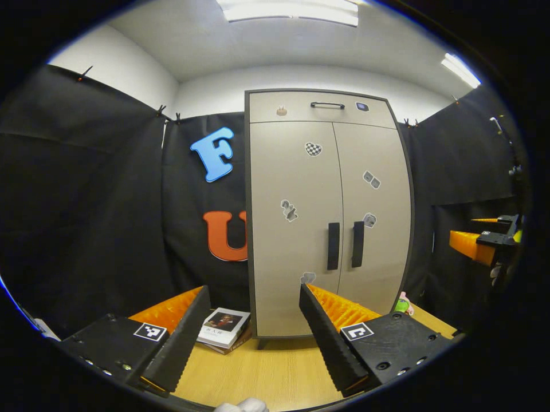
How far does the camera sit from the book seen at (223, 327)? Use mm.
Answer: roughly 542 mm
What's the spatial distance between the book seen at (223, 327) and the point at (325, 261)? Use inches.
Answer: roughly 19.5 in
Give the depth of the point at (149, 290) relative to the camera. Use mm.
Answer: roughly 630 mm
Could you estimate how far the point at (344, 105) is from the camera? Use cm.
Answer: roughly 46.9 cm
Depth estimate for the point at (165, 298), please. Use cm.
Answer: roughly 71.4 cm
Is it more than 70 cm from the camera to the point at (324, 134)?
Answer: no
